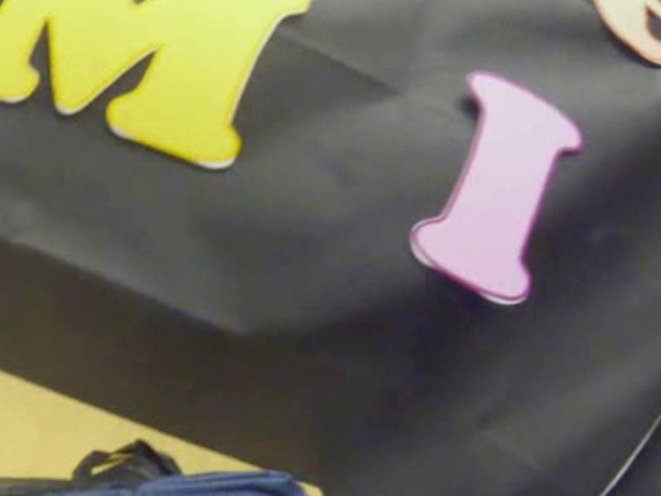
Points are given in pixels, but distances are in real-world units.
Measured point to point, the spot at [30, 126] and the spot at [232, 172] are 23.2 centimeters apart.
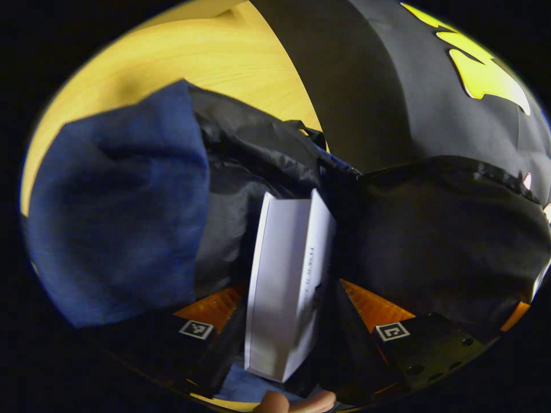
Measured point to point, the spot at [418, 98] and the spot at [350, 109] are 14.4 centimeters apart.
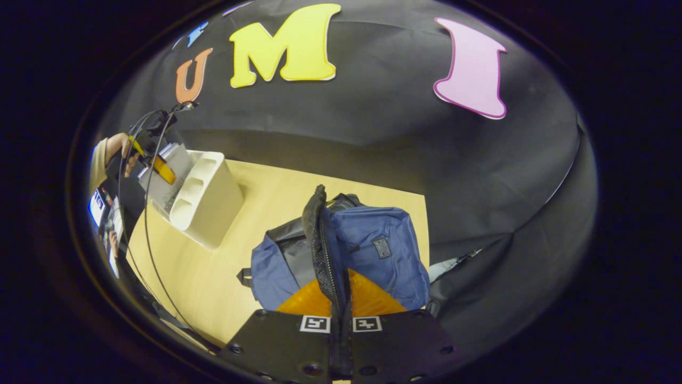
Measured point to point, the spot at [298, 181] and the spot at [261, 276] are 36.6 centimeters apart.
